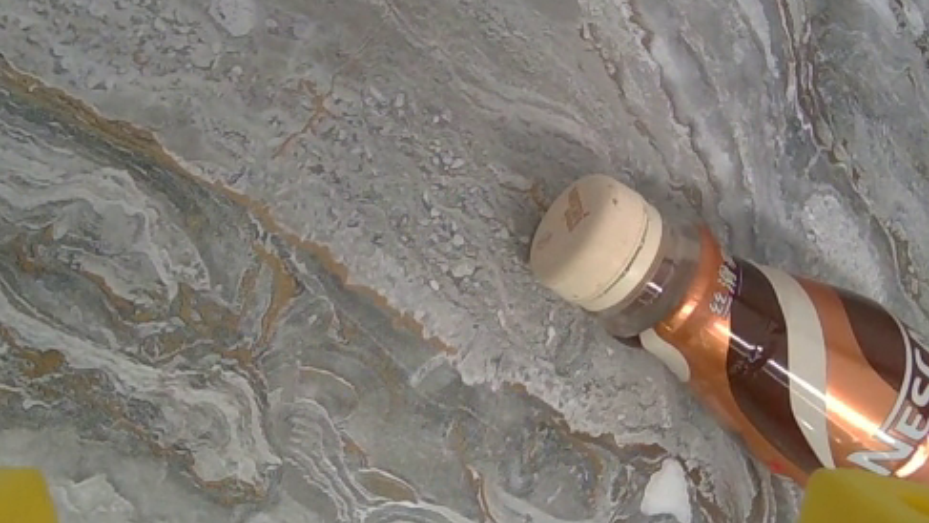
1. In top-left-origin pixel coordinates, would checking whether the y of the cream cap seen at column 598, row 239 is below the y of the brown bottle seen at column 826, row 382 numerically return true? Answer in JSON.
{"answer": "yes"}
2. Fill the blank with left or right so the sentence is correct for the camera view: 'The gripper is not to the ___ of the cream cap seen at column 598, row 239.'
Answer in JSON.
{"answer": "right"}
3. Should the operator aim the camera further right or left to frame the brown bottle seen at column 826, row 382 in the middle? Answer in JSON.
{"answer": "right"}
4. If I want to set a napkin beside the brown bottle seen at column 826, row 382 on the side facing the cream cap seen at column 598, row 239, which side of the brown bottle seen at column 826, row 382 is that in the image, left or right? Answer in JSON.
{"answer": "left"}
